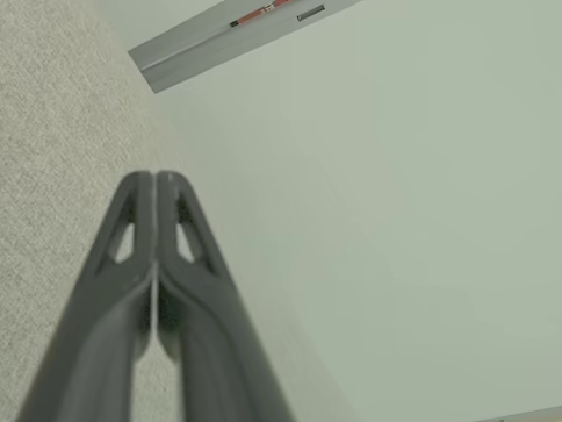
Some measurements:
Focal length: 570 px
Point (x=402, y=215) has a depth from the camera of 95.1 centimetres.
Point (x=364, y=380) lies at roughly 122.7 centimetres from the camera.
Between point (x=463, y=115) and point (x=181, y=13), the one closer to the camera is point (x=181, y=13).
The depth of point (x=422, y=62) is 78.5 centimetres.
